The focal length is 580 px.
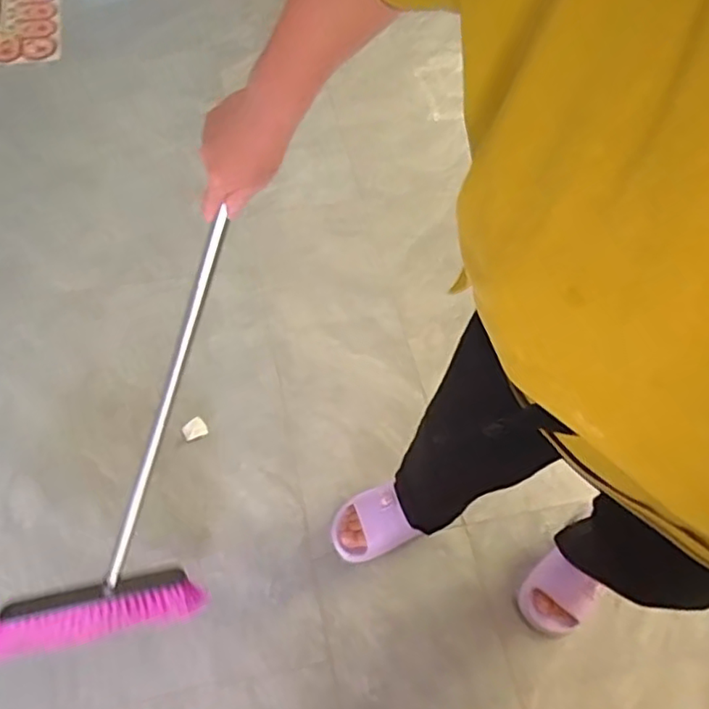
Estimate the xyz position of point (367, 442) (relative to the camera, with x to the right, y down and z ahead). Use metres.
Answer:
(0.019, 0.168, 1.182)

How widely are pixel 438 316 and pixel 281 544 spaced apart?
570 mm

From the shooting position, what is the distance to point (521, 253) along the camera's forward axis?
0.925 ft

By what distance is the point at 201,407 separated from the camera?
1141 millimetres

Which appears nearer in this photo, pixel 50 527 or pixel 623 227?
pixel 623 227

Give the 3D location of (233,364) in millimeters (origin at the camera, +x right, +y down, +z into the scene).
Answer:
(-253, 17, 1181)

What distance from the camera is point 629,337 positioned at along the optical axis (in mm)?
262

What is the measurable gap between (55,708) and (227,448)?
478 mm

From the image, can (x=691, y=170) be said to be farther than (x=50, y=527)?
No

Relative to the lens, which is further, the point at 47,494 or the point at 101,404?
the point at 101,404

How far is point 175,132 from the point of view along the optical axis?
1.432 meters

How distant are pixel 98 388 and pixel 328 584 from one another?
599 millimetres

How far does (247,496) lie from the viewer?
3.624ft

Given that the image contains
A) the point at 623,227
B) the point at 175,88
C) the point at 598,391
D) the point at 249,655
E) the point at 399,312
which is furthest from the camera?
the point at 175,88

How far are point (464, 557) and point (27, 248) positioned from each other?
1140mm

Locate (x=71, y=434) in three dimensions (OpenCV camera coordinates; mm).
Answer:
(-566, 157, 1127)

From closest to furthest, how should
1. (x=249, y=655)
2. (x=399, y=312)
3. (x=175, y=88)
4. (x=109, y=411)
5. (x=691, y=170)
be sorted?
(x=691, y=170) → (x=249, y=655) → (x=109, y=411) → (x=399, y=312) → (x=175, y=88)

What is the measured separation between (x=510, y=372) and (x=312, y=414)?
2.860 feet

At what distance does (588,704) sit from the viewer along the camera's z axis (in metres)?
1.053

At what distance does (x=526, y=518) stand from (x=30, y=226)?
1236 millimetres

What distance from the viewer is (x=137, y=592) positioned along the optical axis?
2.970 ft

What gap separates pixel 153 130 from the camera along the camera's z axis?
4.597ft

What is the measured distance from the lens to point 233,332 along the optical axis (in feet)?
3.939
